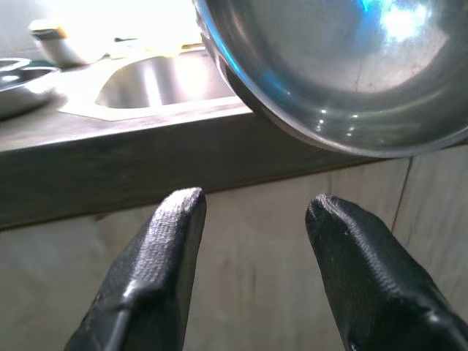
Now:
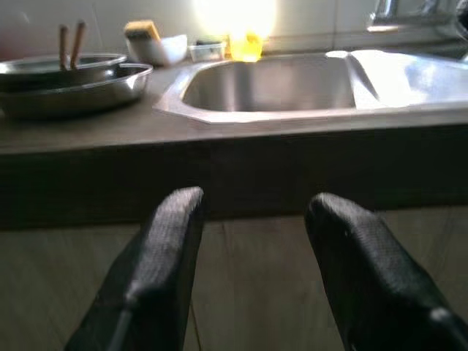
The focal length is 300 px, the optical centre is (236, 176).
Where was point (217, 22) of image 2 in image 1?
[133, 17]
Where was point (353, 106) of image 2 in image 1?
hidden
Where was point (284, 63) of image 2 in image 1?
[203, 54]
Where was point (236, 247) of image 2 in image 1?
hidden
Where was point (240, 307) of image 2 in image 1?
hidden
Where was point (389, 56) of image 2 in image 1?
hidden
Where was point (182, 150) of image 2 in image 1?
[80, 147]
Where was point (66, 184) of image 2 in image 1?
out of view
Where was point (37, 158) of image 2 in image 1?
out of view
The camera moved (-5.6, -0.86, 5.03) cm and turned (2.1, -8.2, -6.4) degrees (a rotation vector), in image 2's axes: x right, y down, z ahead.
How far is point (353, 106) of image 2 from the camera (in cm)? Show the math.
In image 1: hidden, so can't triangulate
Depth by eye ≈ 71.7 cm
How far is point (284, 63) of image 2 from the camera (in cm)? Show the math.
In image 1: (203, 54)
Lens distortion: small
Without the rotation = (203, 54) rotated by (-2.1, 8.2, 6.4) degrees = (259, 66)
Shift in x = 259 - 284 = -25 px
Pixels from centre = 259 - 236 = 23 px
Depth = (focal length × move right - pixels from centre × move ahead) / shift = (300 × (-5.6) - 23 × 5.03) / (-25) = (-1680 - 115.69) / (-25) = -1795.69 / (-25) = 71.8 cm
